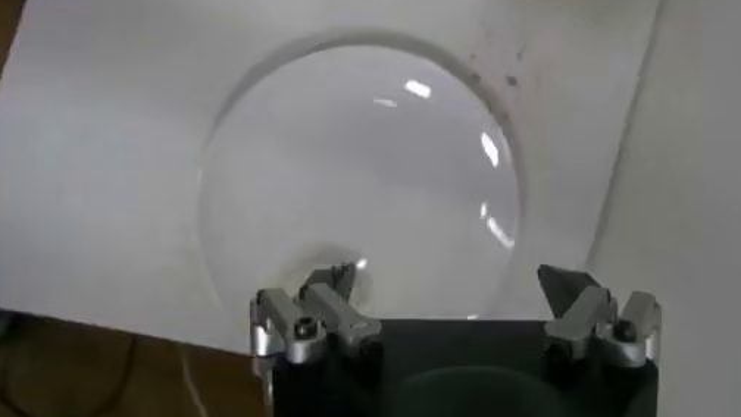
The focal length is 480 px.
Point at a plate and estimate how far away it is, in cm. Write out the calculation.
Pixel: (363, 169)
Edge pixels: (205, 177), (516, 183)
Size in the image = sqrt((516 - 205)^2 + (183 - 177)^2) = 311 px
Physical size ≈ 31.5 cm
Depth = focal length * physical size / size in the image = 480 * 31.5 / 311 = 48.6 cm
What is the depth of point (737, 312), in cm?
36.8
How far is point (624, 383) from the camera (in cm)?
14.3
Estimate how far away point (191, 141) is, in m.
0.454
